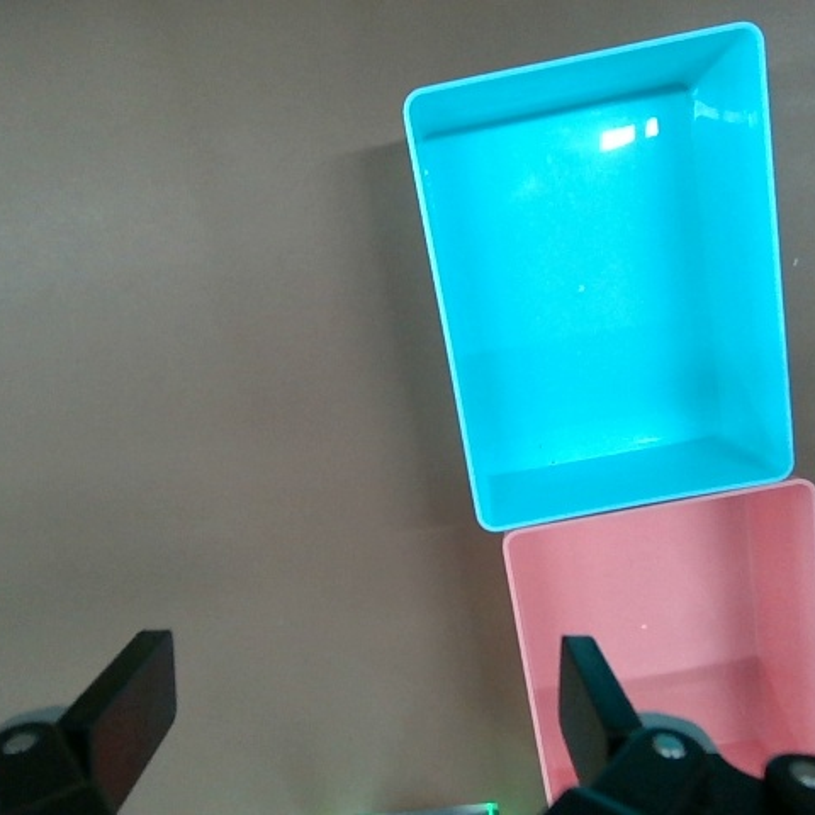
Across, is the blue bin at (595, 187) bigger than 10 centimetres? Yes
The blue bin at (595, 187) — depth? Maybe 21.2 inches.
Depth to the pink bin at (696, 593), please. It's roughly 24.2 inches from the lens.
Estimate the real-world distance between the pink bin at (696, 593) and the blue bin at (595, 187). approx 15.0 inches
